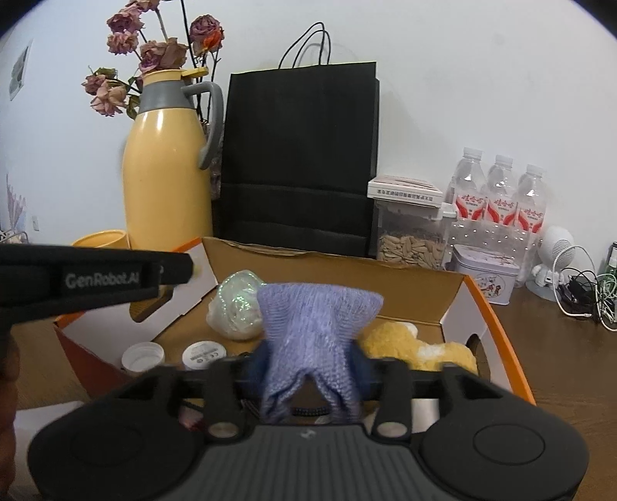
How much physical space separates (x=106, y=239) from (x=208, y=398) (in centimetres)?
42.6

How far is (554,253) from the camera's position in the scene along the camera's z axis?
0.37 meters

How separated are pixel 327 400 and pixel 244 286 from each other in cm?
17.9

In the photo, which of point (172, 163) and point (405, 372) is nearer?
point (405, 372)

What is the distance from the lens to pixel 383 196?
350 mm

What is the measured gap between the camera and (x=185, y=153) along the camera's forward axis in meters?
0.34

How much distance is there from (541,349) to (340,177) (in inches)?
14.49

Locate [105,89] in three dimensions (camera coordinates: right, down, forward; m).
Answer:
(-0.359, -0.334, 0.326)

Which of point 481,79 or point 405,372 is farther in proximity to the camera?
point 481,79

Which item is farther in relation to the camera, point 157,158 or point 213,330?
point 157,158

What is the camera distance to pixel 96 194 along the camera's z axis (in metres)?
0.73

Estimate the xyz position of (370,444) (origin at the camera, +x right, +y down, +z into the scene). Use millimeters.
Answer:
(13, 34, 51)

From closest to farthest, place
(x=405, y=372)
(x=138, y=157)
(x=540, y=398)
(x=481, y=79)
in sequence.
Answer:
(x=405, y=372)
(x=540, y=398)
(x=138, y=157)
(x=481, y=79)

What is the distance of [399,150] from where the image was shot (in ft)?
1.51

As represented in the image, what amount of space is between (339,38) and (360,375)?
57.5cm

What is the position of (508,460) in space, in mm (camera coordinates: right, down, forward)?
(40, 37, 38)

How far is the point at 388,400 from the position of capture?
0.227 feet

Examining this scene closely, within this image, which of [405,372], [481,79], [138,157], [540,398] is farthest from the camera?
[481,79]

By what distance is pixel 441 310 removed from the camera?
30.6 centimetres

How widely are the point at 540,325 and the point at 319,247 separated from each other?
14.59 inches

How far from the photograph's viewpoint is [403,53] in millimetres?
380

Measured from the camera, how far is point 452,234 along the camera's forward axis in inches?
17.06

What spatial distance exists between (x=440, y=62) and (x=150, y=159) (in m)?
0.51
